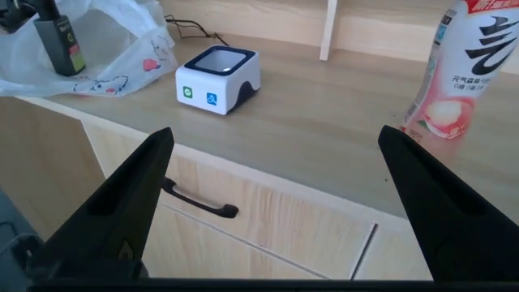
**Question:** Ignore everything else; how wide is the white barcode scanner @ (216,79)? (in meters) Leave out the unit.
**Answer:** 0.136

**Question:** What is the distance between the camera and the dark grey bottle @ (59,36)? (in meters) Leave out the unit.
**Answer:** 0.460

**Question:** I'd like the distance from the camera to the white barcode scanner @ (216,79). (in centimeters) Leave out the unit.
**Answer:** 37.1

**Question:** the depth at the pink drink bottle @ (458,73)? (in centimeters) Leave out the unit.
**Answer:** 25.1

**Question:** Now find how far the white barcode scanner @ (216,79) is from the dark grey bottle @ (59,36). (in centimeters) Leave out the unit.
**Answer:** 32.1

